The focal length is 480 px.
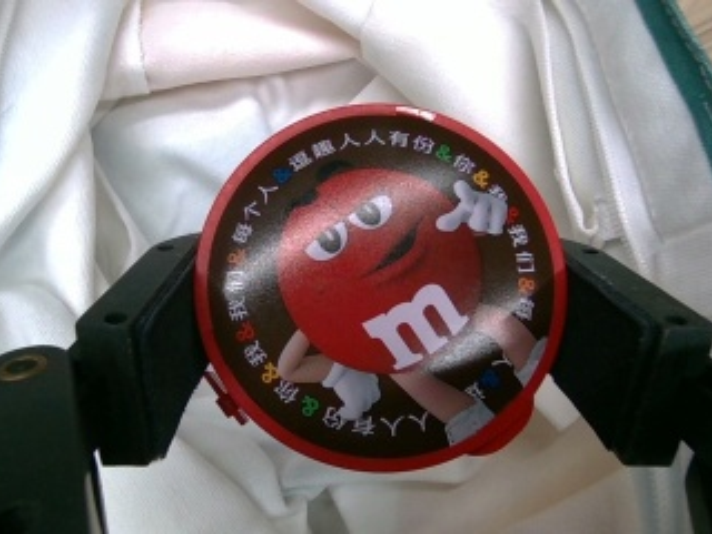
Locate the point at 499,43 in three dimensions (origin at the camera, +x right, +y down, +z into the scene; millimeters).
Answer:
(53, -83, 180)

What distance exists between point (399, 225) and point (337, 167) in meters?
0.013

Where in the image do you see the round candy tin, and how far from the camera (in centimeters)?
[381, 288], 7.2 centimeters

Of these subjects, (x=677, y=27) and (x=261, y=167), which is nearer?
(x=261, y=167)

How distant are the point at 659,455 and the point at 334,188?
0.064 m

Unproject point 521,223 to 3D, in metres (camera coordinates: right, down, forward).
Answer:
(0.026, -0.007, 0.076)

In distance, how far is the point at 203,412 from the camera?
173mm

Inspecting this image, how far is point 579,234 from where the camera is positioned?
0.152 meters

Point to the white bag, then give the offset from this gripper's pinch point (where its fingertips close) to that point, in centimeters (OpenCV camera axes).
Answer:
(12, 223), offset (-11.8, -2.2, 3.9)

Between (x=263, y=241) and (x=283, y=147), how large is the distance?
1.5 cm

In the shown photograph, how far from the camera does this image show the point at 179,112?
0.207 meters

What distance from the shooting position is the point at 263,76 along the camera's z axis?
0.697 feet

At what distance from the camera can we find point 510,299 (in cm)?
7.4

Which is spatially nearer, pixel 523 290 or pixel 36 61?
pixel 523 290

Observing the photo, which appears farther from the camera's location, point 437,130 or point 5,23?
point 5,23

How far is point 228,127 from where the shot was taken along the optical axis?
207 mm

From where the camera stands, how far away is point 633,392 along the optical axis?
0.071m

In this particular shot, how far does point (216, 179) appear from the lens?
0.672 ft

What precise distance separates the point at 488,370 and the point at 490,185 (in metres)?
0.028
